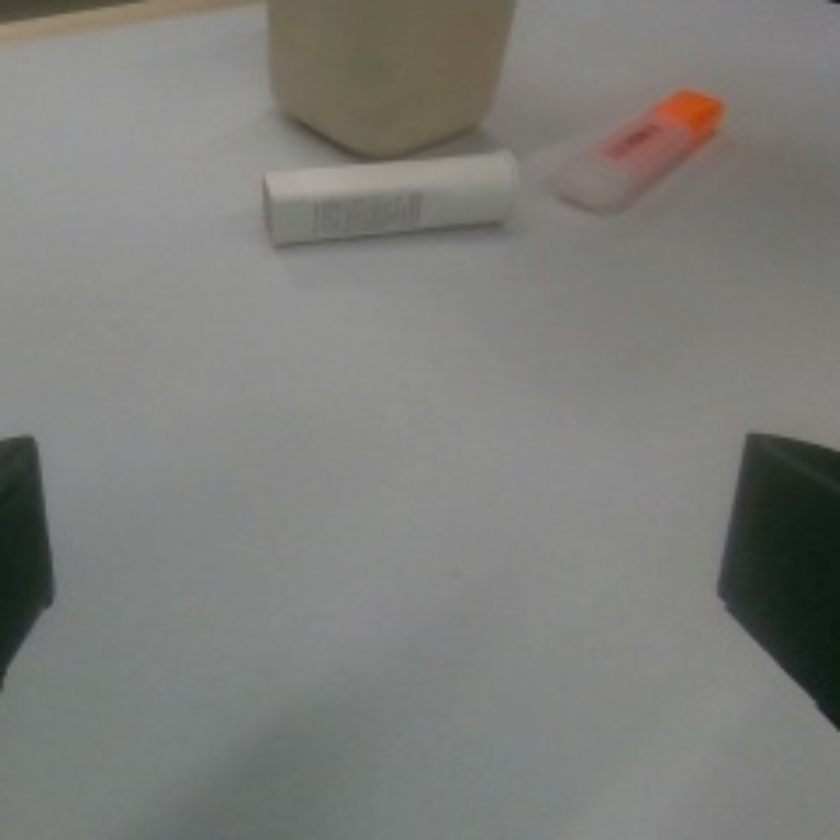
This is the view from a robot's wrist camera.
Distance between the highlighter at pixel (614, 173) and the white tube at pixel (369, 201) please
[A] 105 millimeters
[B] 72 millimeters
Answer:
A
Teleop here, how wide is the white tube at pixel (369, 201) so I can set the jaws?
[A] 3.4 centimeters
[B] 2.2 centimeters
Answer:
B
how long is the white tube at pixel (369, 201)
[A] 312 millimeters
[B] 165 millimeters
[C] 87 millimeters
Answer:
C
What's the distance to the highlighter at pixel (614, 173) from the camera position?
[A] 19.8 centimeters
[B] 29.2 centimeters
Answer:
B
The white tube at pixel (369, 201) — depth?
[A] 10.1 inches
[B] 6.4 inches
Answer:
A
